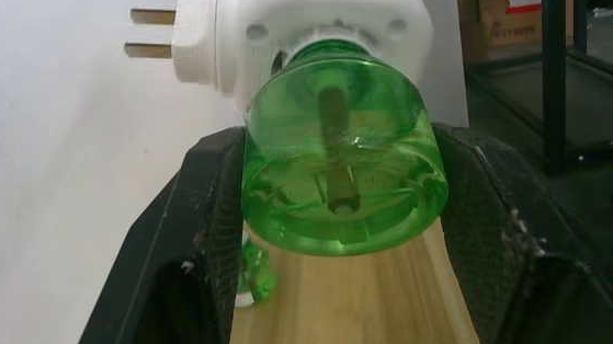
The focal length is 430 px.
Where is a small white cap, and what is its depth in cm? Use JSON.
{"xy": [195, 19], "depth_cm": 11.5}
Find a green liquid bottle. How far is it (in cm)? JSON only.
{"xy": [343, 175], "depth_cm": 8.2}
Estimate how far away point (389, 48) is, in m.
0.118
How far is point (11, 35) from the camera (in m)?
0.260
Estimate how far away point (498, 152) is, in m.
0.075
